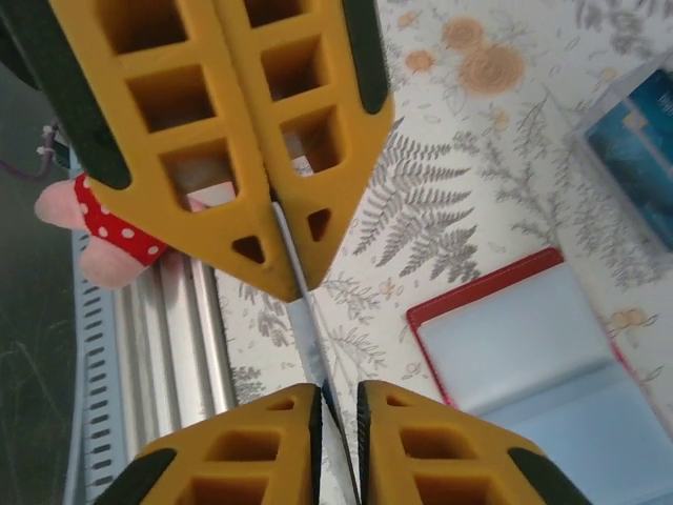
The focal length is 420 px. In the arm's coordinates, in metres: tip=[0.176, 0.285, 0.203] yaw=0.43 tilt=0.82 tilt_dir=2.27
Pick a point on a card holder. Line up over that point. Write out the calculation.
Card holder: at (517, 349)
Where the gripper would land: (340, 402)
Gap right in the picture ≈ 0.060 m
Gap up in the picture ≈ 0.025 m
Picture right, in the arm's axes = (cos(yaw), sin(yaw)) = (cos(0.43), sin(0.43)) = (0.909, 0.417)
Picture up, in the arm's axes = (-sin(yaw), cos(yaw)) = (-0.417, 0.909)
Move = gap right × picture right + gap up × picture up = 0.060 × (0.909, 0.417) + 0.025 × (-0.417, 0.909) = (0.044, 0.048) m
New position = tip + move = (0.176, 0.285) + (0.044, 0.048) = (0.220, 0.333) m
Distance to move = √(0.044² + 0.048²) = 0.065 m
Lined up to begin with (within 0.02 m)? 0.065 ≥ 0.02, so no
